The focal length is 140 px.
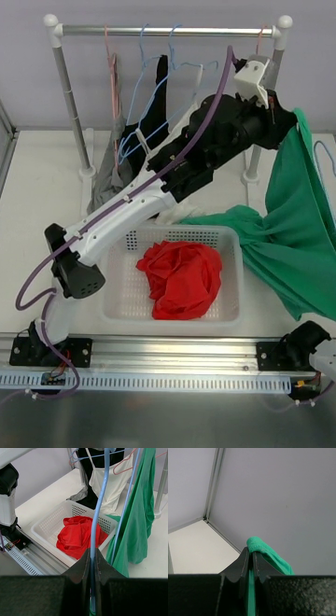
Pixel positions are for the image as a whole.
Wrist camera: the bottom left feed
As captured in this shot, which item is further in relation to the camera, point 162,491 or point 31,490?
point 31,490

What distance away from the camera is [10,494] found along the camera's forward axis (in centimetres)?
51.4

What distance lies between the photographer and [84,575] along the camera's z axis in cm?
7.4

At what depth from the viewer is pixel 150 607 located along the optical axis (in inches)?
1.10

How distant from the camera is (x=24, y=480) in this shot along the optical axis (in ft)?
3.22

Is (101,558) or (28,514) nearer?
(101,558)

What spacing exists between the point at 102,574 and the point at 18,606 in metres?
0.05

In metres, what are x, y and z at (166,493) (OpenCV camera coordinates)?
(0.520, -0.243, 0.825)

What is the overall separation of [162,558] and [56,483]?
901mm

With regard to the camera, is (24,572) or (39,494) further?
(39,494)

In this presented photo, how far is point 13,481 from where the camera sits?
1.613 ft

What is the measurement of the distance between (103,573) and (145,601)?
0.05 meters

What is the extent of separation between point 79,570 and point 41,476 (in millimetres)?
1128

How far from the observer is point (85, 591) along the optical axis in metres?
0.05

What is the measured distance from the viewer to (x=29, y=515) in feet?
2.89

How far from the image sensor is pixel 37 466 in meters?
1.01

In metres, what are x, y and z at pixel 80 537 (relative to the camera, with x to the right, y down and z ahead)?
(-0.014, 0.024, 0.560)
